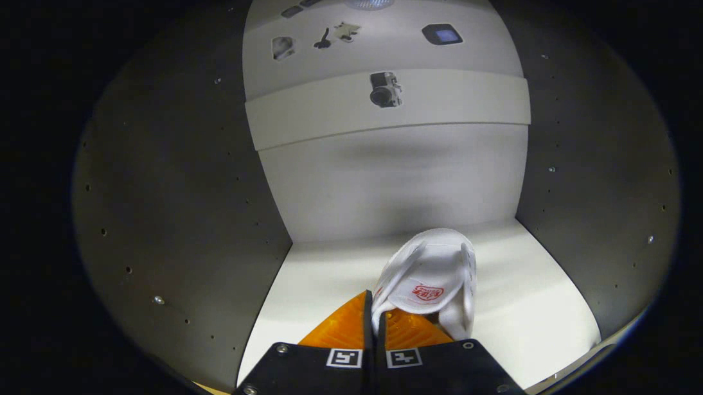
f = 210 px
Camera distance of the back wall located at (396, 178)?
It's about 238 millimetres away.
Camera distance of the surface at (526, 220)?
It's about 215 millimetres away.
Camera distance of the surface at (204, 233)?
It's about 147 millimetres away.
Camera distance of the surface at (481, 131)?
It's about 195 millimetres away.
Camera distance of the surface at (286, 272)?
It's about 252 millimetres away.
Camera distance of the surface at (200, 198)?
It's about 149 millimetres away.
